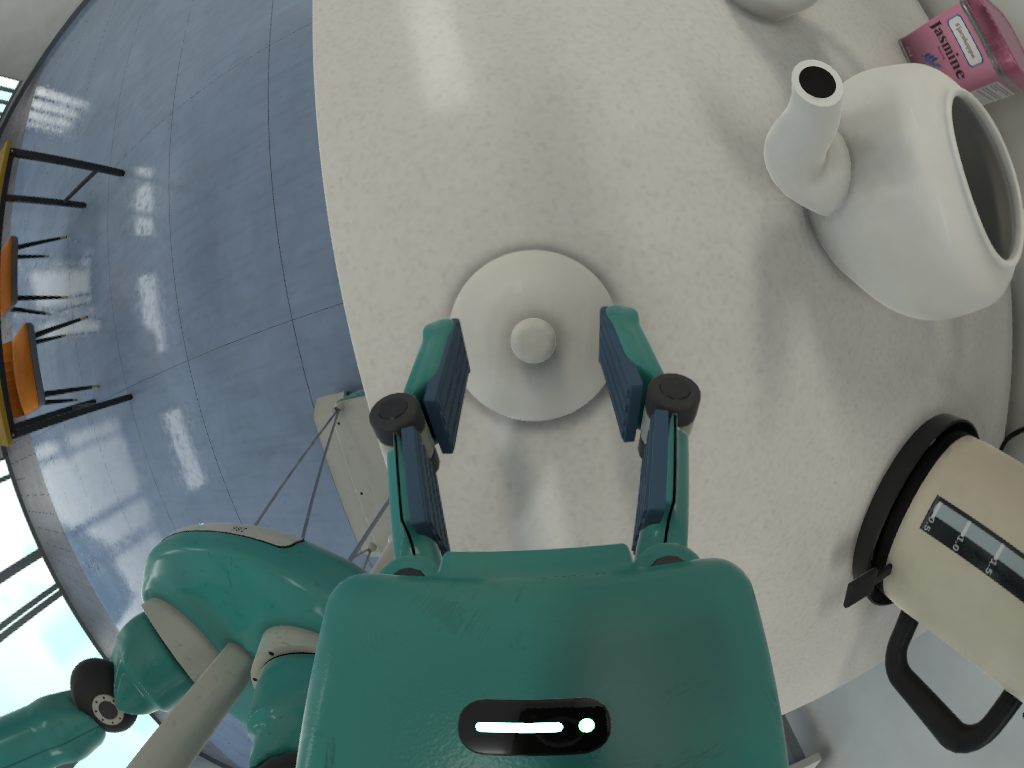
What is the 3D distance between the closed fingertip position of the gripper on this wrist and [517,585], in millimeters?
91

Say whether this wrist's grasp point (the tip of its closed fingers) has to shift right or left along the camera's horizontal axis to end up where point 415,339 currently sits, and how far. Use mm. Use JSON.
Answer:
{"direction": "left", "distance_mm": 59}

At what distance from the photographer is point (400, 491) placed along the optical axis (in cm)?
8.4

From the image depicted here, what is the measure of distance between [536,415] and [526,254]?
0.080m

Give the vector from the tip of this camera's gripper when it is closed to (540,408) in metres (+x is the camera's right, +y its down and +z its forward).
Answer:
(0.007, 0.021, 0.058)

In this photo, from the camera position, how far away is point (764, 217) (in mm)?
179

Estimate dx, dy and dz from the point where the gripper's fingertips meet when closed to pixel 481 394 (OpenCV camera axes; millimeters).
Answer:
(-23, 14, 61)

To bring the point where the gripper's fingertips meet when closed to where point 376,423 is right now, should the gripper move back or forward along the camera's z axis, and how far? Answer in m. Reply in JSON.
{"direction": "back", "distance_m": 0.035}

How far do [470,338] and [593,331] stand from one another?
5.9 cm

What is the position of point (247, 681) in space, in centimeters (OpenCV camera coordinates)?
(-31.7, 35.7, 29.9)

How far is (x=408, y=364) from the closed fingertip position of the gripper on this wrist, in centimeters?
9.7

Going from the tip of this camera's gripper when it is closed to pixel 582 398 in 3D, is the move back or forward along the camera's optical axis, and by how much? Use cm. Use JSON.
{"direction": "forward", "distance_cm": 5.8}

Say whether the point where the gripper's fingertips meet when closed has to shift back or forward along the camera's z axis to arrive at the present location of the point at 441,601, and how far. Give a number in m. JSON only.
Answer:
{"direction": "back", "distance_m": 0.085}

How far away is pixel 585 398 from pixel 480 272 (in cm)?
8.1

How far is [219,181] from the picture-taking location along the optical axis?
1061 millimetres

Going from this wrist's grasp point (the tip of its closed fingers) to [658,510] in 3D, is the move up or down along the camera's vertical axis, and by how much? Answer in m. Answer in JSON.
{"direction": "down", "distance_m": 0.034}

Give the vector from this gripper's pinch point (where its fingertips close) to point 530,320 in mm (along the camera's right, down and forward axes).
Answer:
(0, -18, 27)

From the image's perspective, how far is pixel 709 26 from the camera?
0.508ft

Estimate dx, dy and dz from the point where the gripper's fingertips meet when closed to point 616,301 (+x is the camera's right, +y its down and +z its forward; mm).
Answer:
(47, -34, 59)

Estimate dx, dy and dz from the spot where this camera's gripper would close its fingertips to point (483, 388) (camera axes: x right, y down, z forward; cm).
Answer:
(-2.1, 1.1, 5.8)
